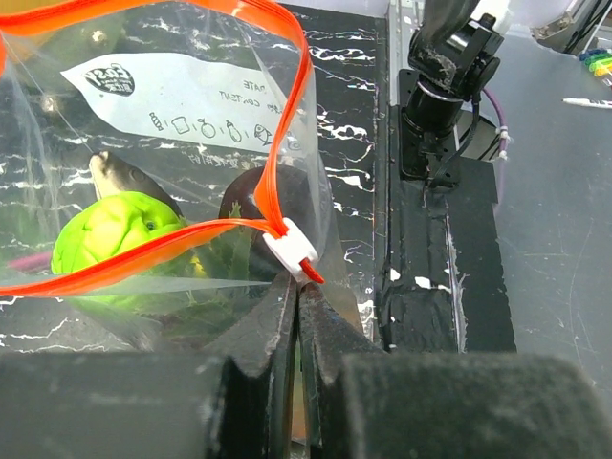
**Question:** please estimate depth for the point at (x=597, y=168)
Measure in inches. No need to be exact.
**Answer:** about 21 in

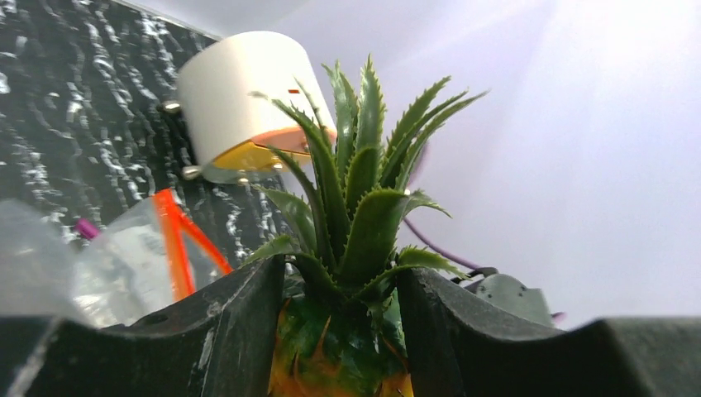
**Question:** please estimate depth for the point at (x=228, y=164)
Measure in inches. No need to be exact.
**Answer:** about 22 in

